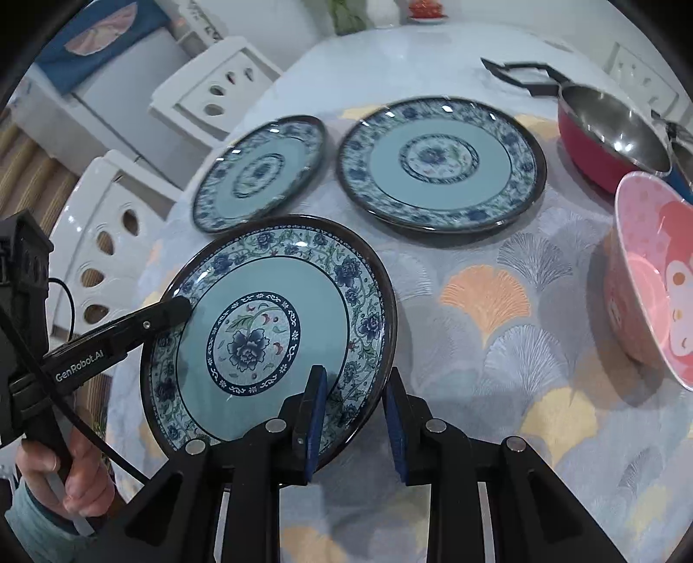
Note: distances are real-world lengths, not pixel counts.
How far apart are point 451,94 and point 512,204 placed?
21.2 centimetres

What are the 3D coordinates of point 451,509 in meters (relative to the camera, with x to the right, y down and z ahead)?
(0.024, 0.046, 0.045)

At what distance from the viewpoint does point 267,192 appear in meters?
0.24

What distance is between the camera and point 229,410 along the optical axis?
138 mm

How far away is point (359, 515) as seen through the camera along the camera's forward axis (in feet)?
0.42

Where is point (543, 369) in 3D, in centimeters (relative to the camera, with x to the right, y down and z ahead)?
(11.4, 3.6, 12.3)

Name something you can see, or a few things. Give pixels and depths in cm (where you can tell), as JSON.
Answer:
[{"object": "large plate", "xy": [440, 162], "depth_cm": 18.8}, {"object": "pink bowl", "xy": [650, 277]}, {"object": "red pot-shaped bowl", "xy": [607, 134]}, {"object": "smaller plate", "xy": [259, 173], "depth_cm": 25.7}]

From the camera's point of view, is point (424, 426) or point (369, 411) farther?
point (369, 411)

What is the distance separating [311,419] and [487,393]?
0.10 m

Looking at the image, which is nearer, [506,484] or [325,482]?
[506,484]

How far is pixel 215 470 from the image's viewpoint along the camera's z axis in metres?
0.06

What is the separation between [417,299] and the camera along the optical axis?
0.16 metres

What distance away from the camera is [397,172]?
197mm

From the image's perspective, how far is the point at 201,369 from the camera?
15.3 centimetres

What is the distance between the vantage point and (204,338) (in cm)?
16.2

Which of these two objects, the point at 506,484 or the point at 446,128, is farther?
the point at 446,128

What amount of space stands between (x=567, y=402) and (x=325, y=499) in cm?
16.0

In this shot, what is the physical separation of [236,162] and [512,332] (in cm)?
34.4
